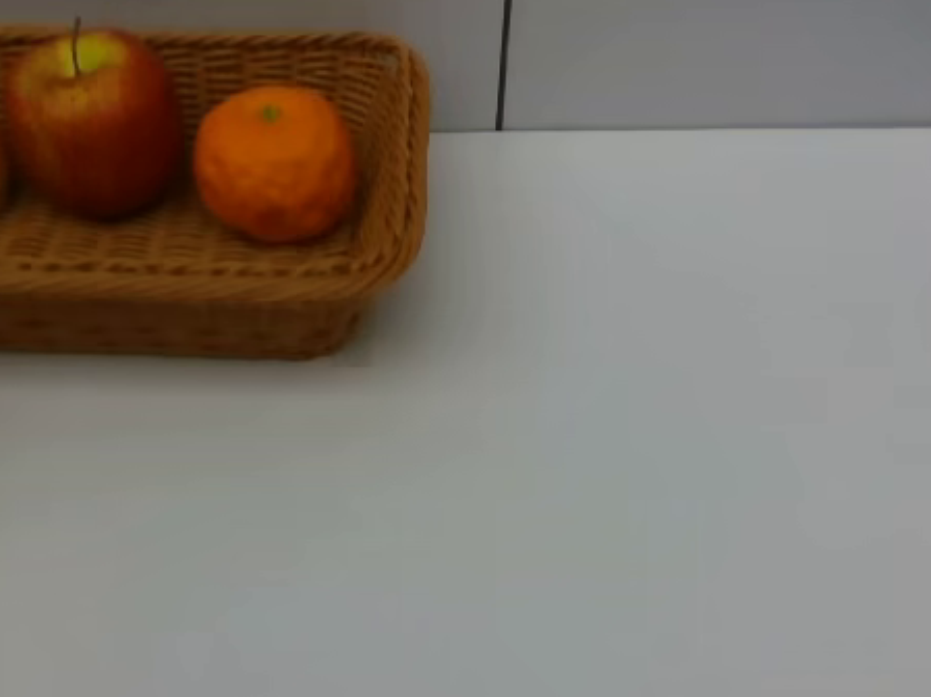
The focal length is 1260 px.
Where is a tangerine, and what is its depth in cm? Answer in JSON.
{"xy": [272, 154], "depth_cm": 56.7}
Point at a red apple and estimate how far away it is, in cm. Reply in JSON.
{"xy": [94, 104], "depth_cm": 56.8}
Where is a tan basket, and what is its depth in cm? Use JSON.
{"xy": [46, 281], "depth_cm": 50.0}
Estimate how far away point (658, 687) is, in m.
0.45
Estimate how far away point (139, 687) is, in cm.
45.0
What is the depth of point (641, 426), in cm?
53.9
